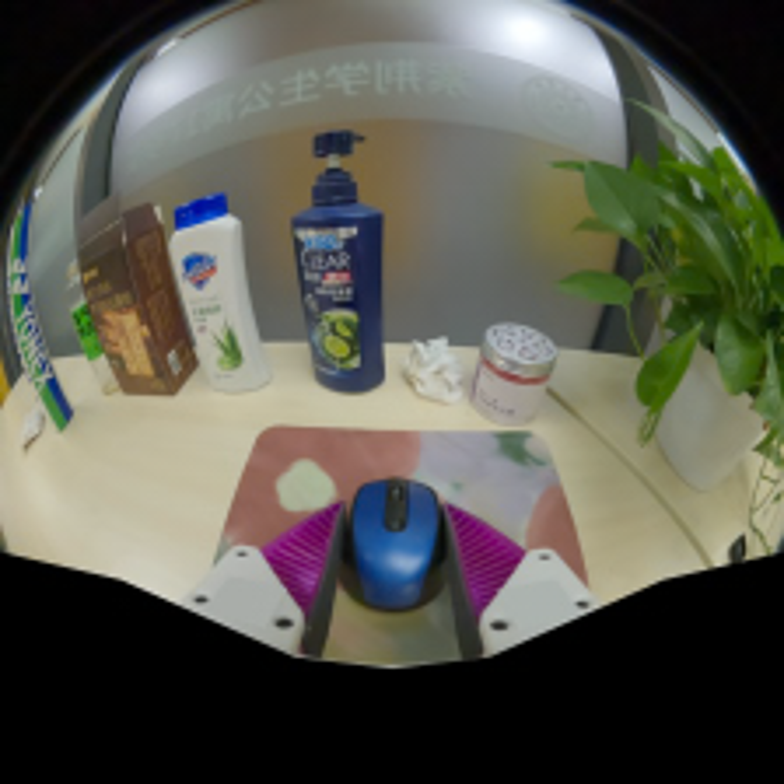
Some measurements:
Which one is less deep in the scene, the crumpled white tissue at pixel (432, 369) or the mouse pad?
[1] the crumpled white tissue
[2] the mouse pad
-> [2] the mouse pad
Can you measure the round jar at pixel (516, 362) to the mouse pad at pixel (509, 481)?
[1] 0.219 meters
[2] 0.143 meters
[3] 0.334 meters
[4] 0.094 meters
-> [4] 0.094 meters
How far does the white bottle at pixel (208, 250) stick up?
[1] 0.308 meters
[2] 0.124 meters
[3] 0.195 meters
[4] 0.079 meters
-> [3] 0.195 meters
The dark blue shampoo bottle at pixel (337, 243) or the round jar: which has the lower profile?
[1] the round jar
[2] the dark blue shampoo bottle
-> [1] the round jar
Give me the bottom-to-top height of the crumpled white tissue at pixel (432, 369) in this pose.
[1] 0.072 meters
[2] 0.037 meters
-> [2] 0.037 meters
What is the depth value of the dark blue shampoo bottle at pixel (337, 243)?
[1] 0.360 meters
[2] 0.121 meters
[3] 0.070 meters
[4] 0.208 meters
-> [4] 0.208 meters
